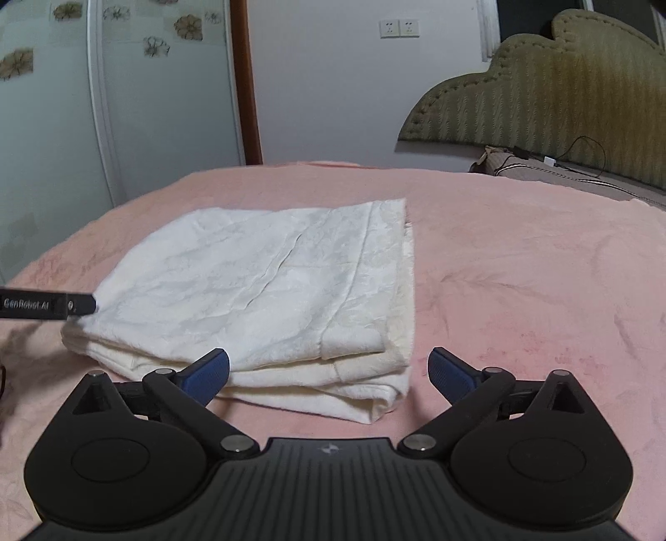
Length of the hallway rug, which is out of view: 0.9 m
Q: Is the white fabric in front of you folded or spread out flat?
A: Folded
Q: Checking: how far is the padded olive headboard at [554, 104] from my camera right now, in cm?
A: 88.0
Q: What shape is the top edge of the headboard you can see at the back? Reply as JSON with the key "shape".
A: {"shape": "curved and scalloped"}
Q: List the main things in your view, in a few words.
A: White folded fabric, pink bedding, headboard, wall switches, sliding doors, gripper
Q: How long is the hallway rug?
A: The hallway rug is 0.9 m long.
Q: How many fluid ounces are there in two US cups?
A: 16 fluid ounces
